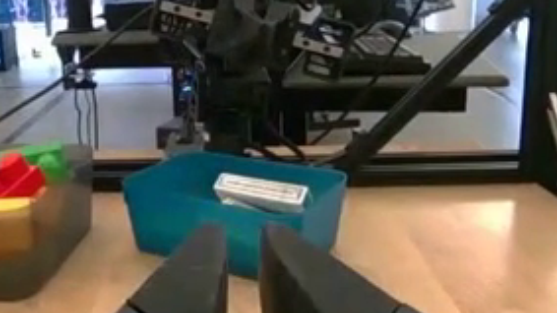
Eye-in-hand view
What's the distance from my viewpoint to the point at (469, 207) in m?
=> 0.710 m.
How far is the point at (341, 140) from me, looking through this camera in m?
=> 1.112 m.
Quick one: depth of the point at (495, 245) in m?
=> 0.624 m.
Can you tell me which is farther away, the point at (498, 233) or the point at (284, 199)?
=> The point at (498, 233).
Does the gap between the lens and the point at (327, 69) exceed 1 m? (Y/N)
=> N.
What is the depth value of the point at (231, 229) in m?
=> 0.536 m.
